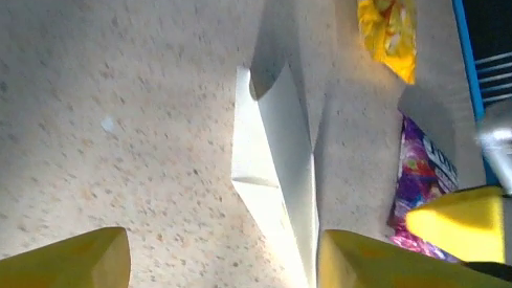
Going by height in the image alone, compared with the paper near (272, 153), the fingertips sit lower.
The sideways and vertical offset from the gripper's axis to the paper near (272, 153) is 4.1 centimeters to the right and 12.3 centimeters down.
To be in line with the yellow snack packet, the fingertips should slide 17.8 centimeters to the right.
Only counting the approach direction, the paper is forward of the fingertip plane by 22.0 centimeters.
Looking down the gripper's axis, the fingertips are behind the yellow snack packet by 38.4 centimeters.
